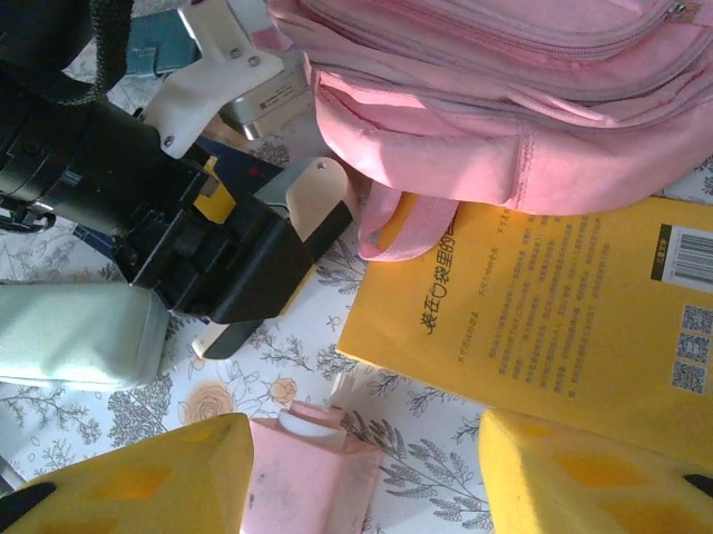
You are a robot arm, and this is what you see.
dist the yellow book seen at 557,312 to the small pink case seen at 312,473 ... 15.3 cm
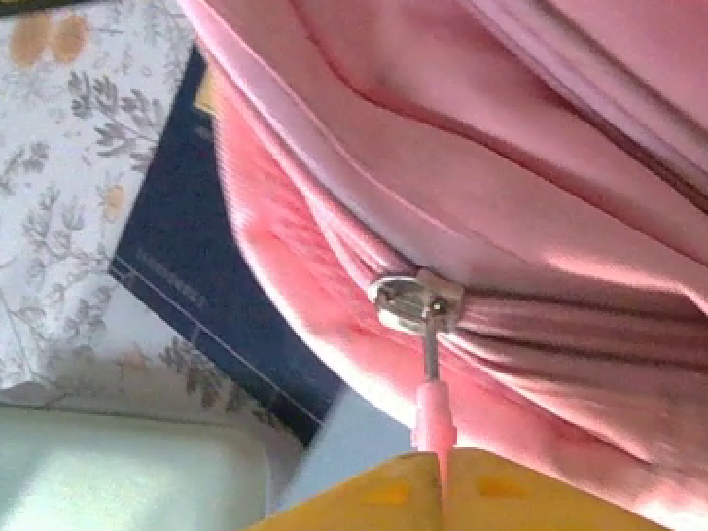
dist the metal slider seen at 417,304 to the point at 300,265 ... 2.8 cm
